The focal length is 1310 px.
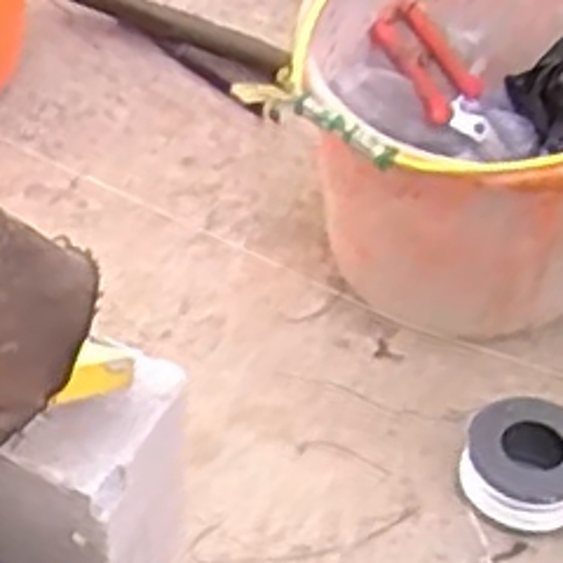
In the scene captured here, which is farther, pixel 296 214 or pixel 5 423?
pixel 296 214

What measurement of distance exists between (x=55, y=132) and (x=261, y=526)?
17.21 inches

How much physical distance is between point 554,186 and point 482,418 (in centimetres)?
17.3

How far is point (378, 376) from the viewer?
100.4cm

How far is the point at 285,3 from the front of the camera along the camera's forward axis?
1.31 meters

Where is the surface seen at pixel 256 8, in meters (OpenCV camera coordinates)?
(-0.025, -0.276, 1.329)

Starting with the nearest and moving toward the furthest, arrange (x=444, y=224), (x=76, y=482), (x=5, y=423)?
(x=5, y=423) < (x=76, y=482) < (x=444, y=224)

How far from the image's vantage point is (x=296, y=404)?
3.181 ft

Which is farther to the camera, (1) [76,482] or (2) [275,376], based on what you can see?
(2) [275,376]

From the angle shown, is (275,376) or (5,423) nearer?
(5,423)

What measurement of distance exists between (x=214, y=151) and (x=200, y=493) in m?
0.37

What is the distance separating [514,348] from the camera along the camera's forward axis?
104.0 centimetres

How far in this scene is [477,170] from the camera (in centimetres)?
84.8

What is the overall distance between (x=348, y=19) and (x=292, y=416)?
1.049 feet

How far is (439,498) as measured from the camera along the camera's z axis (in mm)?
926

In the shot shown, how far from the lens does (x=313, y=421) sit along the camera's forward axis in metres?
0.96

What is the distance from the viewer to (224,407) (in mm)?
979

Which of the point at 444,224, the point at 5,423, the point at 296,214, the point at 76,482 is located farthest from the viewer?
the point at 296,214

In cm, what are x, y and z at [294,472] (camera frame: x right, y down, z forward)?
(0.9, 13.6, 93.5)

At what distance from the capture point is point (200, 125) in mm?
1188

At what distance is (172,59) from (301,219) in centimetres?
25.1

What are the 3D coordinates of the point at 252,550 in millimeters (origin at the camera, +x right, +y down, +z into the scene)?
(-20, 181, 886)

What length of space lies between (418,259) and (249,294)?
146 millimetres
